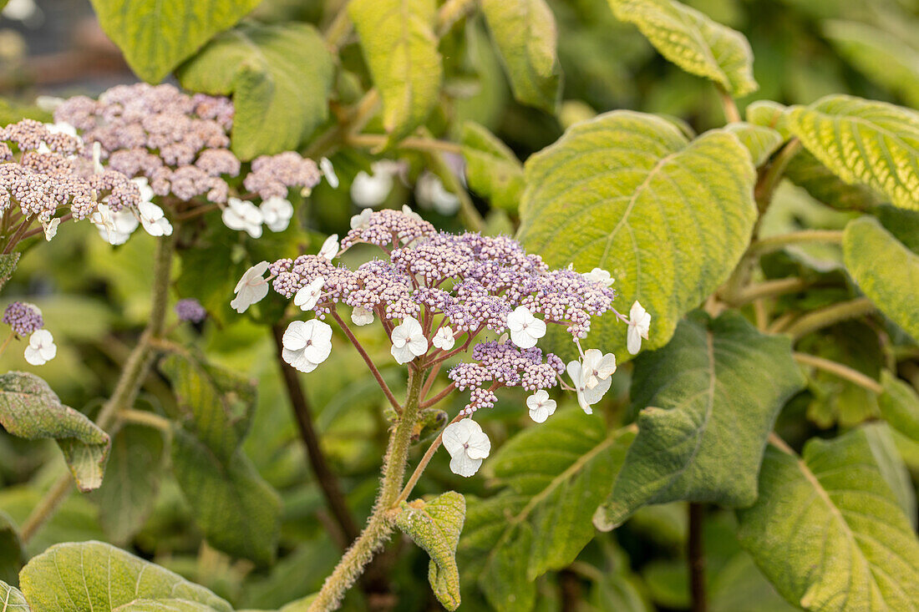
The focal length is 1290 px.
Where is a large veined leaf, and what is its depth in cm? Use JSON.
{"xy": [642, 214], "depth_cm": 66.1}
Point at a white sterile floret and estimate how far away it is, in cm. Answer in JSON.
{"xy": [466, 447], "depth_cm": 53.8}
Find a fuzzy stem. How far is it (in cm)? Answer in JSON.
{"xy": [380, 508], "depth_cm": 57.8}
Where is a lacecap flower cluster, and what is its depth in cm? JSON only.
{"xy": [451, 314], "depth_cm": 53.7}
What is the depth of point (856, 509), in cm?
71.4
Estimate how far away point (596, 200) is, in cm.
66.8
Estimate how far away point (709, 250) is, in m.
0.644
